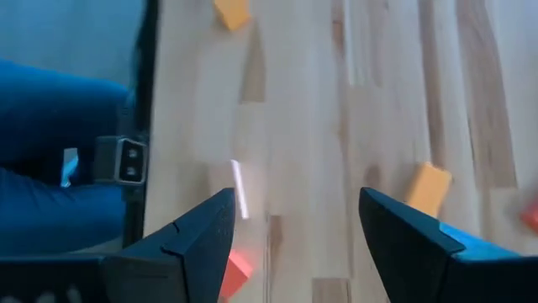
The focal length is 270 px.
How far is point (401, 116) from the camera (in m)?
0.307
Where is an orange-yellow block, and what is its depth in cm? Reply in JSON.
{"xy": [432, 181], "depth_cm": 27.9}
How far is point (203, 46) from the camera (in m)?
0.329
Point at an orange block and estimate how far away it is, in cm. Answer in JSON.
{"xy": [232, 18], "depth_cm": 32.2}
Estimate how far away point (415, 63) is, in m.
0.317
